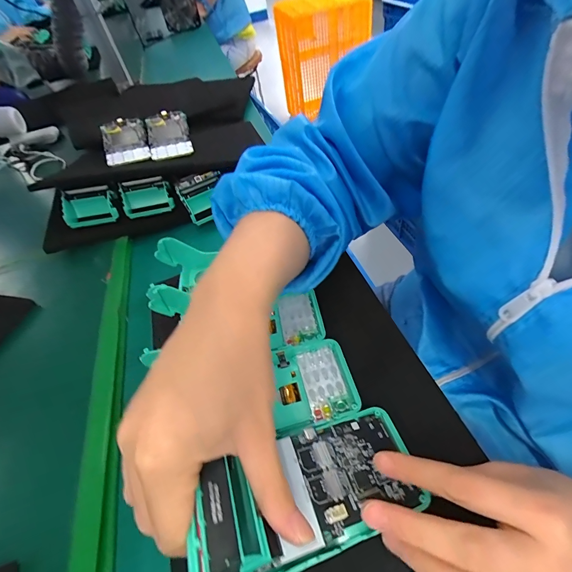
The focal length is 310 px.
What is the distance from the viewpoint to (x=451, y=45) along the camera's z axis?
0.215 metres

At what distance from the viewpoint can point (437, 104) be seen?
23.6 cm

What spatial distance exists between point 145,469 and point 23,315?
1.240ft

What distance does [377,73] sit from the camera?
0.844ft

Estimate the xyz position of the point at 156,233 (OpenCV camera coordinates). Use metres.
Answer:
(-0.204, -0.083, 0.492)

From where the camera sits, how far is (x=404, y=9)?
3.340ft

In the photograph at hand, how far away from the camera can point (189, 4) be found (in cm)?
134.8

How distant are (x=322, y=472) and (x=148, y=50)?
1568 millimetres

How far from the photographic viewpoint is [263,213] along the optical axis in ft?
0.780

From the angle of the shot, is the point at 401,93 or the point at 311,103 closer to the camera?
the point at 401,93

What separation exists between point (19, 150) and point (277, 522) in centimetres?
92.4

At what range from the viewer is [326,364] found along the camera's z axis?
29.5 cm

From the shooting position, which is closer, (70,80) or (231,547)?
(231,547)

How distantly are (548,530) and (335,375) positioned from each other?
6.37 inches

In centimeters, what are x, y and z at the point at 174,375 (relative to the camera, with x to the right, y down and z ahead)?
(-5.8, 4.7, 16.2)

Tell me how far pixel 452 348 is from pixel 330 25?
207.5cm

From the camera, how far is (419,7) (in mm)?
232

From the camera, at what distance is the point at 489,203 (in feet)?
0.712

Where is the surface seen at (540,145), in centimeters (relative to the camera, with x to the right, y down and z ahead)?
(15.4, -8.5, 18.9)

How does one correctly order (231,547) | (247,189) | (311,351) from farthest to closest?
(311,351) → (247,189) → (231,547)

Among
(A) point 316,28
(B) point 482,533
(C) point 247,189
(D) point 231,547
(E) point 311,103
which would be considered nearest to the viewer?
(D) point 231,547

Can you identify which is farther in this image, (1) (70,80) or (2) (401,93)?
(1) (70,80)

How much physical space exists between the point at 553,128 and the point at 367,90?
149 mm
